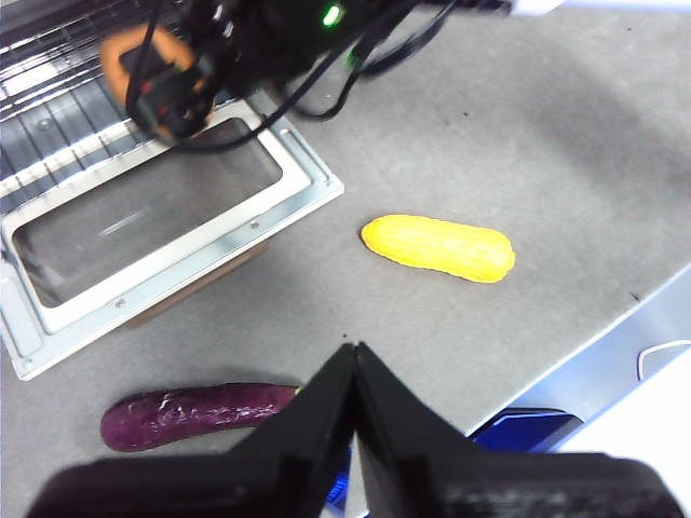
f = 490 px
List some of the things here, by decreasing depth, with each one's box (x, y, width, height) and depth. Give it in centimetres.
- silver toaster oven: [0, 0, 343, 380]; 47.3 cm
- yellow corn cob: [361, 215, 154, 68]; 42.3 cm
- purple eggplant: [100, 383, 198, 69]; 36.2 cm

